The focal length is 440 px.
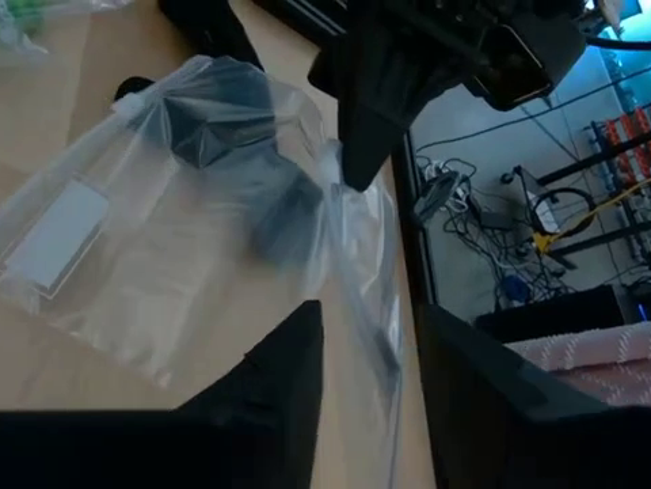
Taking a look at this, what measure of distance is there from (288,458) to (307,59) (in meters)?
0.41

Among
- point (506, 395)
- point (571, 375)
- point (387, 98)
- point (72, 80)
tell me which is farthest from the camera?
point (571, 375)

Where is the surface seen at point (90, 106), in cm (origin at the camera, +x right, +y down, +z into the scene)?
(-13.6, -7.9, 25.2)

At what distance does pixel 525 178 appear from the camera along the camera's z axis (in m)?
2.70

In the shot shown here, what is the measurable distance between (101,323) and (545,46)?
0.26m

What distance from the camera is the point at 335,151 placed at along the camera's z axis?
210 mm

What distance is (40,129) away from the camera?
0.750 ft

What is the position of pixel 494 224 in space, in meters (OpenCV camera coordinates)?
(0.898, -0.105, 2.352)

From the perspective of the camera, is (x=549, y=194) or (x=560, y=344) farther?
(x=549, y=194)

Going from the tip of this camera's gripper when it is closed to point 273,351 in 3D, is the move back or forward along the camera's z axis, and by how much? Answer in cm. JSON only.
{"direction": "back", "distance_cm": 3.2}

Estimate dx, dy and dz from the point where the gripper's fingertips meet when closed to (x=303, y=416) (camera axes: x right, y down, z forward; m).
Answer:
(-0.014, 0.011, -0.034)

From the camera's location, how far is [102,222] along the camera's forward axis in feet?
0.77

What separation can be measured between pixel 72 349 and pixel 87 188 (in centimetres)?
8.5

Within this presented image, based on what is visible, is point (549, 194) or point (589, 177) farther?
point (589, 177)

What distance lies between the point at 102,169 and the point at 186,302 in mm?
88

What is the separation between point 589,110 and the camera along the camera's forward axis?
3.95 m

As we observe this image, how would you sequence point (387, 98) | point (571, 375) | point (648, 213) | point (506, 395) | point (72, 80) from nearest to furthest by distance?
point (506, 395) → point (387, 98) → point (72, 80) → point (571, 375) → point (648, 213)

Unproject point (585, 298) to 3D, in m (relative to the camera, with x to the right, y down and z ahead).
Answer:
(0.968, 0.200, 1.641)

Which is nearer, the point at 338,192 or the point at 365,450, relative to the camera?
the point at 338,192

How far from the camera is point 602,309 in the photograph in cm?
157.5

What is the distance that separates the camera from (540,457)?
53 millimetres

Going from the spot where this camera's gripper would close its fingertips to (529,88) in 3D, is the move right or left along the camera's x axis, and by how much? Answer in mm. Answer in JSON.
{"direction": "right", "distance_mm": 98}

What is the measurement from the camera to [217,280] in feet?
0.90

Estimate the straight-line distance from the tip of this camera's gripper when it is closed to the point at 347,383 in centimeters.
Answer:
23.2

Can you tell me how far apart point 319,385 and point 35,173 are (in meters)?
0.20

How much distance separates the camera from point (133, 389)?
0.725 ft

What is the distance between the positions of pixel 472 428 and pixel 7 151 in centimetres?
24.2
